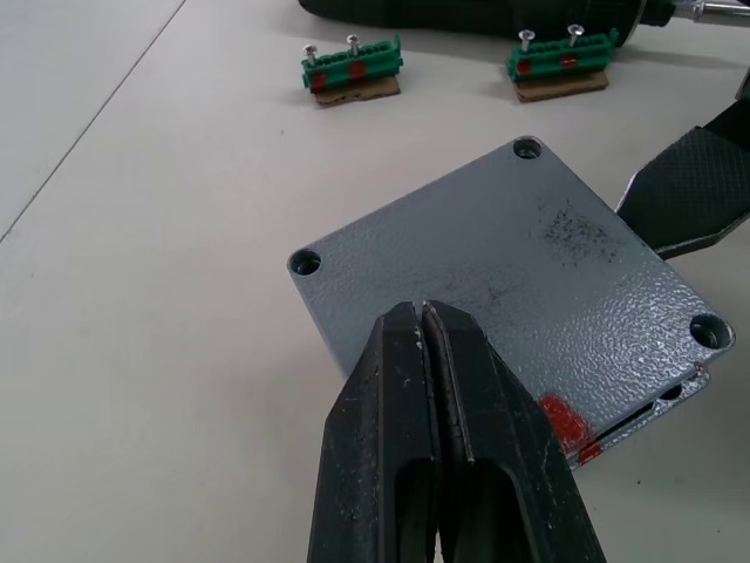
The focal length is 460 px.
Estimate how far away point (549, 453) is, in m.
0.060
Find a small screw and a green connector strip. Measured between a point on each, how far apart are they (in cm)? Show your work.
Small screw: pixel (577, 29), depth ≈ 19.1 cm
Green connector strip: pixel (547, 59), depth ≈ 19.6 cm
Gap across the image ≈ 1.4 cm
Depth gap = 19.6 - 19.1 = 0.5 cm
Distance = sqrt(gap across the image^2 + depth gap^2) = sqrt(1.4^2 + 0.5^2) = 1.5 cm
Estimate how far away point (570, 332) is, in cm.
10.3
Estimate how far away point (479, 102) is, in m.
0.205
